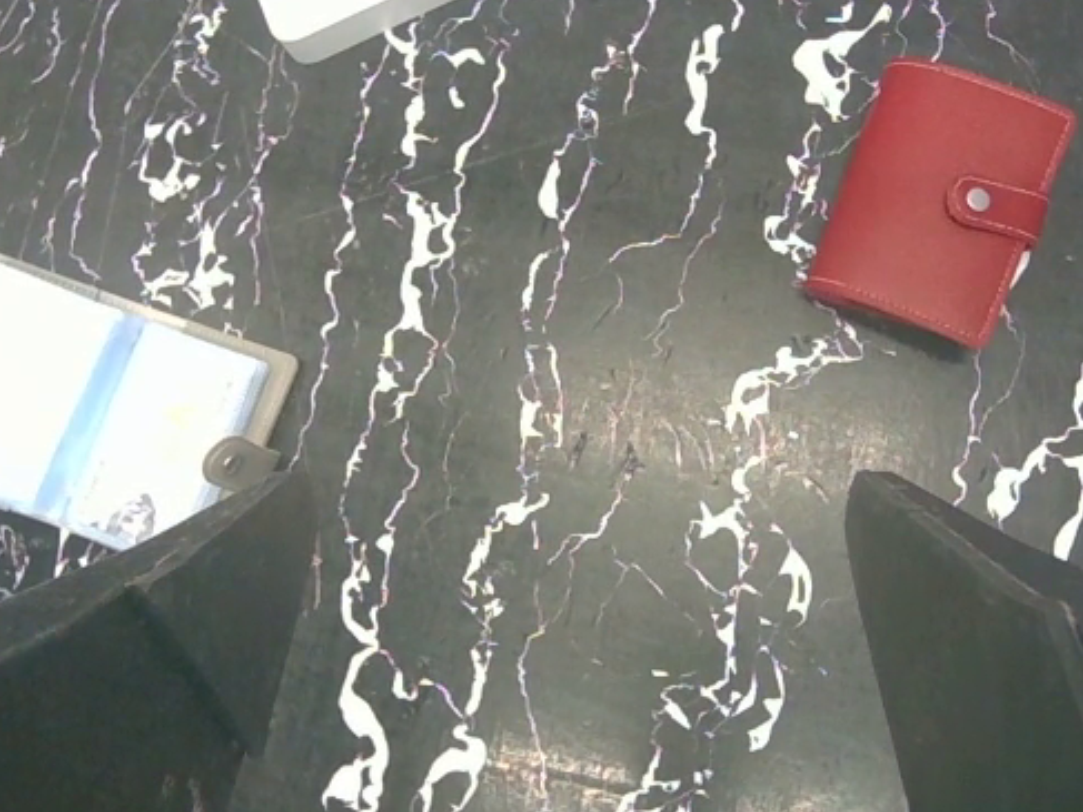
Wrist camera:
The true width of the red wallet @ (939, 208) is 3.0 in.
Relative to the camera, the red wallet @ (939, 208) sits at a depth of 14.9 in.
